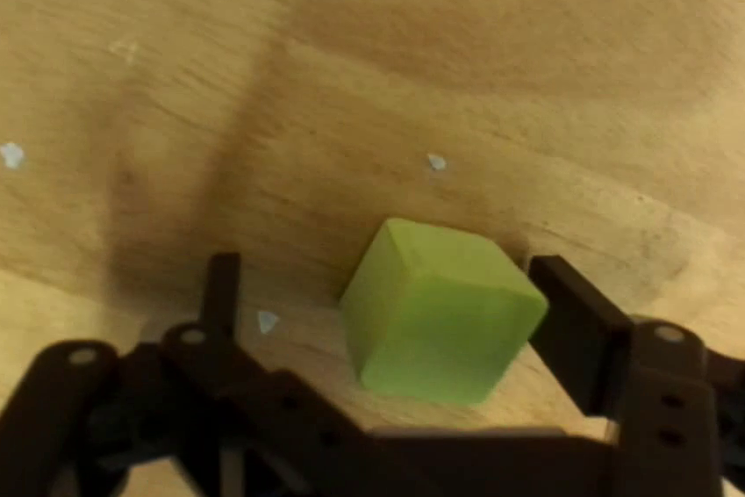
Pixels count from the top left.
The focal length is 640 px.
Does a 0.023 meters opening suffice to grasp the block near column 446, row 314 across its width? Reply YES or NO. NO
